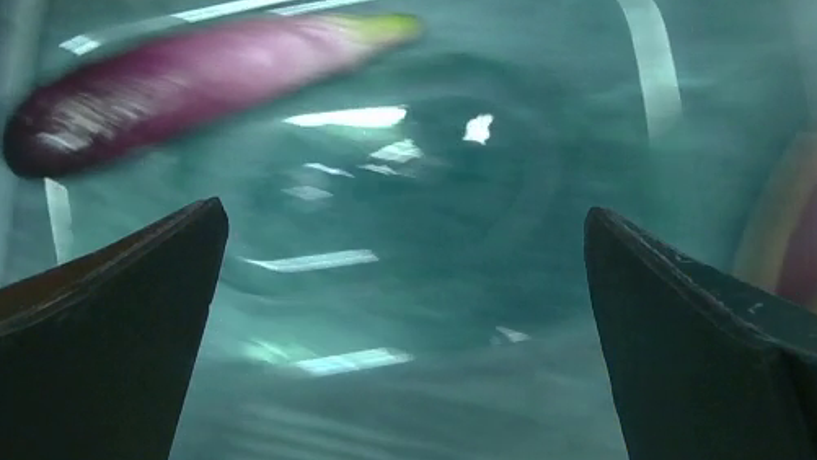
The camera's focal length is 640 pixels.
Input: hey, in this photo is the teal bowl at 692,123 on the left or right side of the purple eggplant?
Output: right
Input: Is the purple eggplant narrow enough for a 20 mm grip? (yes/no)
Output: no
